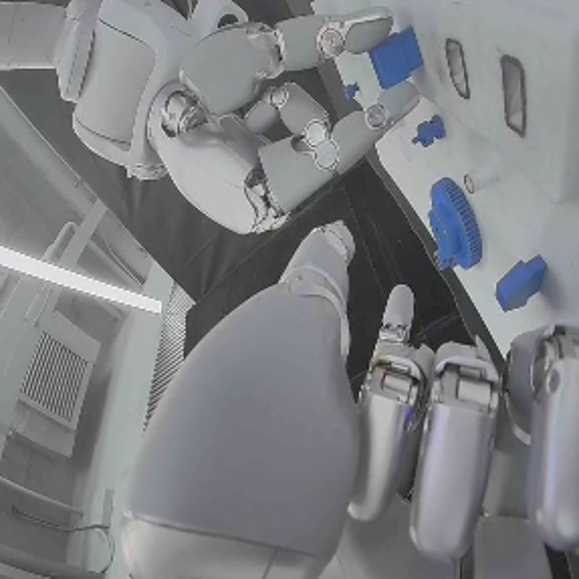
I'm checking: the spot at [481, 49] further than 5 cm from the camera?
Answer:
Yes.
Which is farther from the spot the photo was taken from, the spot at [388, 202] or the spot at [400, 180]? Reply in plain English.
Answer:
The spot at [388, 202] is deeper.
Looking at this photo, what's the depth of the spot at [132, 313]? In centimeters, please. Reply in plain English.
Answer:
233.1 cm.
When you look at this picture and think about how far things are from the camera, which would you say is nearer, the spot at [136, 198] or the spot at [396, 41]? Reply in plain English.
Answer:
The spot at [396, 41] is closest.
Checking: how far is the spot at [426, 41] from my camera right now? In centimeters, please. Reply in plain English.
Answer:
Roughly 10.5 cm from the viewpoint.
